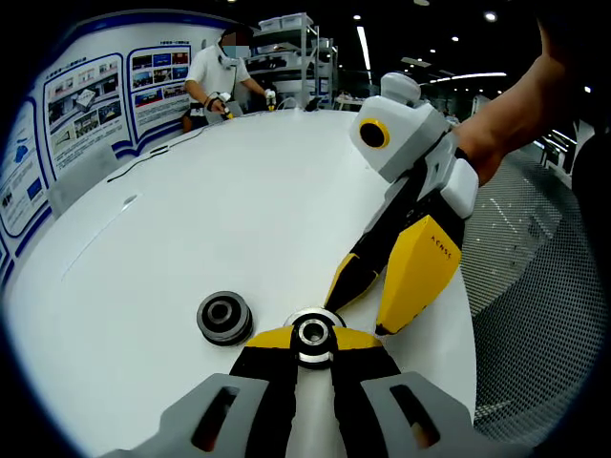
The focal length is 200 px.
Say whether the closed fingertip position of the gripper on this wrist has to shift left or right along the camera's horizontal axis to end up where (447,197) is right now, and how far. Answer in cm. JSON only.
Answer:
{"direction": "right", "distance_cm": 6.0}

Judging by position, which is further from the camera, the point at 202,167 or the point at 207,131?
the point at 207,131

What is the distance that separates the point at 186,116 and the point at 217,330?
2.785m

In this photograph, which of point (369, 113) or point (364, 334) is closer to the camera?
point (364, 334)

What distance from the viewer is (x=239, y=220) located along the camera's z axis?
24.7 cm

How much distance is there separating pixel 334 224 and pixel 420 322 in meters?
0.145

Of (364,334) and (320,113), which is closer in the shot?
(364,334)

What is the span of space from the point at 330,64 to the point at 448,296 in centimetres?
374.5

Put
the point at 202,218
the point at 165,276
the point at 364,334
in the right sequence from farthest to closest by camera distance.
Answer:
1. the point at 202,218
2. the point at 165,276
3. the point at 364,334

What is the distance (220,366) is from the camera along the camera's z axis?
113mm

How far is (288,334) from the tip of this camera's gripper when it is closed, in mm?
26

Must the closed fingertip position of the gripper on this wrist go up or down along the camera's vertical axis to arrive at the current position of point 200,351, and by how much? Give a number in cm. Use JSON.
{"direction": "down", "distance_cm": 3.2}

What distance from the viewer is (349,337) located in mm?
95

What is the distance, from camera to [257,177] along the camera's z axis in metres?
0.345

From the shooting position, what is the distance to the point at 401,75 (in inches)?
4.54

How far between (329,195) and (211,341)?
0.794 feet

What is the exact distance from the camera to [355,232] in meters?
0.229

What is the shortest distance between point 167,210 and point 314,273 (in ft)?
0.871

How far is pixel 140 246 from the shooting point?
20.7 centimetres

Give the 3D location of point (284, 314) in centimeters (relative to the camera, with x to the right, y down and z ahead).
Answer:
(-1.9, 6.4, 15.1)

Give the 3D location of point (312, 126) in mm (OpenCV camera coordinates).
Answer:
(13, -438, 740)

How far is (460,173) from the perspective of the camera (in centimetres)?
7.7

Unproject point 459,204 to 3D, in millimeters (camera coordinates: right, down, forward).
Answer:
(69, -13, 73)

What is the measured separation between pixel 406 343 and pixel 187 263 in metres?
0.221

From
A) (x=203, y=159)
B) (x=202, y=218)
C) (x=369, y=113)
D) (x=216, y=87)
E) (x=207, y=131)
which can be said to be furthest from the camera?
(x=216, y=87)

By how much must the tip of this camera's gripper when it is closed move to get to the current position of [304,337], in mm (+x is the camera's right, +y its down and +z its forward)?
(-7, 7, 0)

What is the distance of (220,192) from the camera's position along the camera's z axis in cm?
30.8
